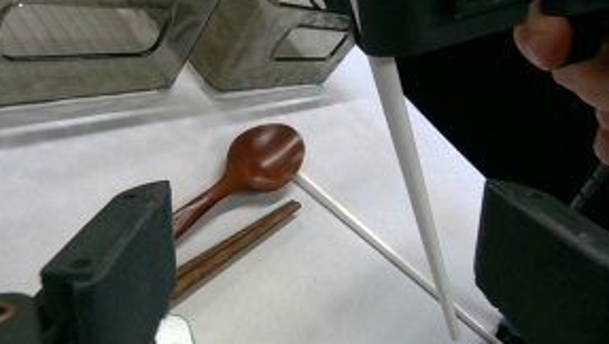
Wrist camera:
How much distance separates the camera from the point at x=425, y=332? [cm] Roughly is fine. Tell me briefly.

The point at x=425, y=332 sits about 28 cm away.

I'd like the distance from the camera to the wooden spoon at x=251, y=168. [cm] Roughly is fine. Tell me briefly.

Looks like 27 cm.

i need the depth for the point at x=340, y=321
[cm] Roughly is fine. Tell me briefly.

Roughly 25 cm from the viewpoint.

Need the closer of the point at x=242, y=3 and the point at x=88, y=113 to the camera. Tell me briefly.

The point at x=88, y=113 sits closer.

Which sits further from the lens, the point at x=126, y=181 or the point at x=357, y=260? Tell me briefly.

The point at x=357, y=260 is more distant.

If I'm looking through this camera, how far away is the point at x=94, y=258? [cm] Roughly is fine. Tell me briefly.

7 cm from the camera.

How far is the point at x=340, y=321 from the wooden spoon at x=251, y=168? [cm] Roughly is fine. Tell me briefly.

The distance is about 10 cm.

